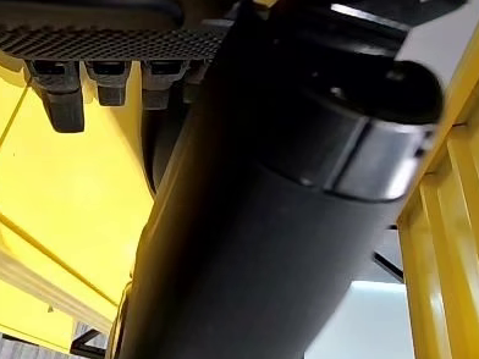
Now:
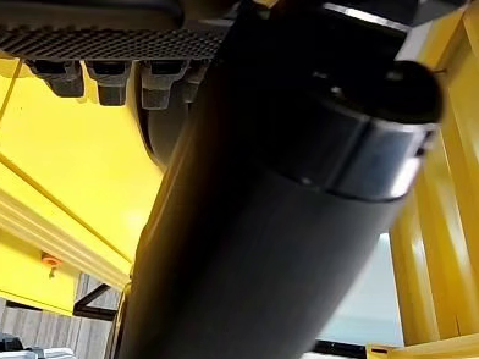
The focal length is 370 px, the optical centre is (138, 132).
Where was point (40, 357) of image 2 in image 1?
out of view
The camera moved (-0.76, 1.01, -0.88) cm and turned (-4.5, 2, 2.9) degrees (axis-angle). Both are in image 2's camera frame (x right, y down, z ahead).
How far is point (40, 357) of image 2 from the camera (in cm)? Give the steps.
Same point in image 1: out of view, so can't triangulate
Estimated depth ≈ 35.6 cm
